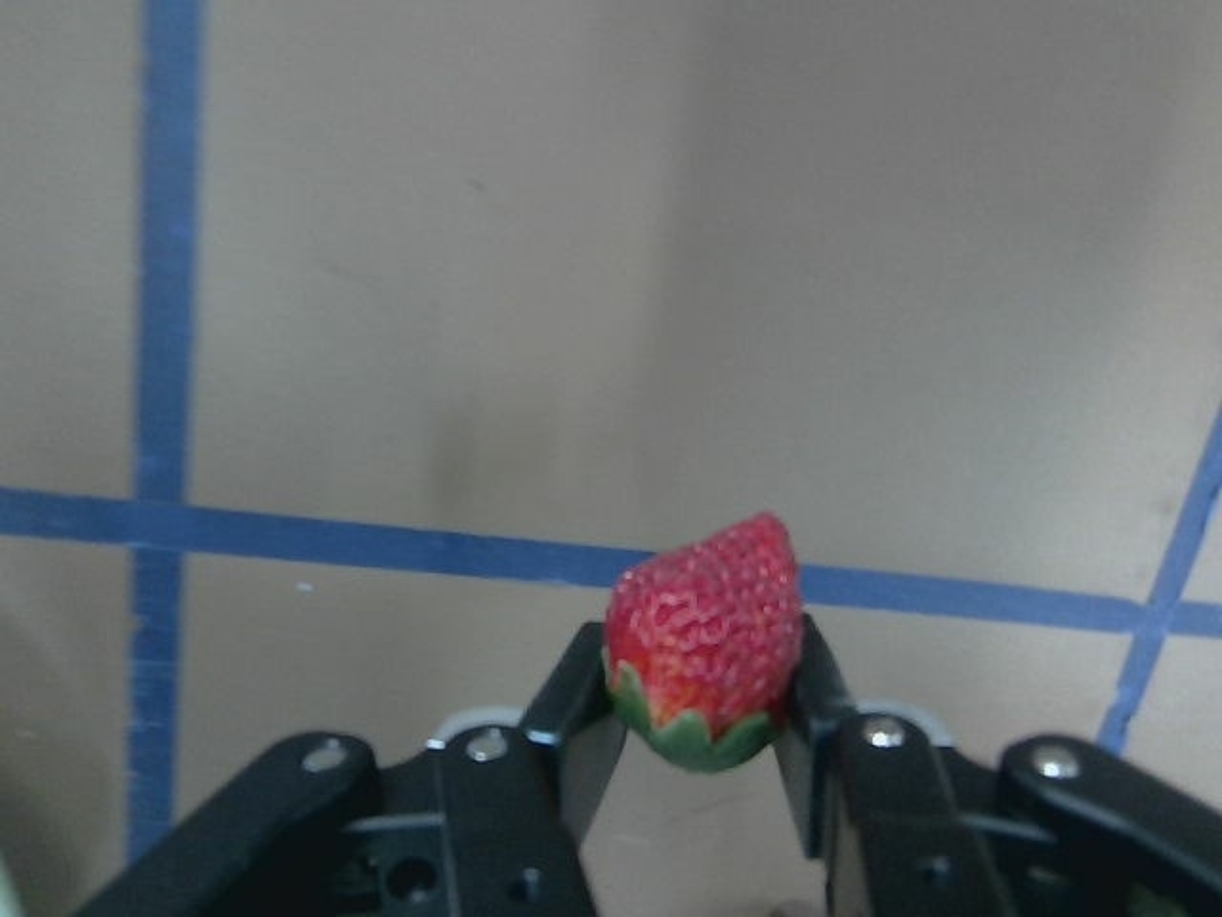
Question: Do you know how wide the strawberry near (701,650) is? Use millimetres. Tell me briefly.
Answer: A grasp on the strawberry near (701,650) requires a jaw opening of about 31 mm.

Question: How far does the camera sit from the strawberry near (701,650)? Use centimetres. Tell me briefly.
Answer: The strawberry near (701,650) is at a depth of 12.8 cm.

